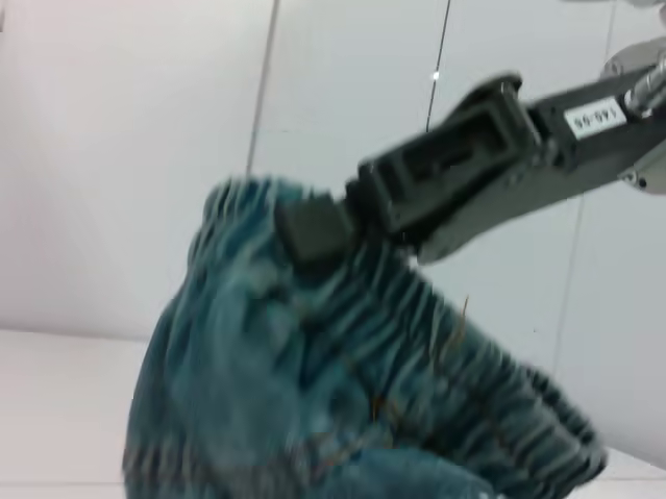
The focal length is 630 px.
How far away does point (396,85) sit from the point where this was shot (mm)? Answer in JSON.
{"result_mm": 1225}
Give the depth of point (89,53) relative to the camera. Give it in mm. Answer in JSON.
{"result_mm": 943}
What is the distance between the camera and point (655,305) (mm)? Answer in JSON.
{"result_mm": 853}
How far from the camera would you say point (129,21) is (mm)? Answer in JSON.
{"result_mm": 968}
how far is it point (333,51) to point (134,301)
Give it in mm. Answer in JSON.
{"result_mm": 559}
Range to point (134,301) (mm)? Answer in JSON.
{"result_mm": 1008}
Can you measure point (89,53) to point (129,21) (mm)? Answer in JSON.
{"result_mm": 81}
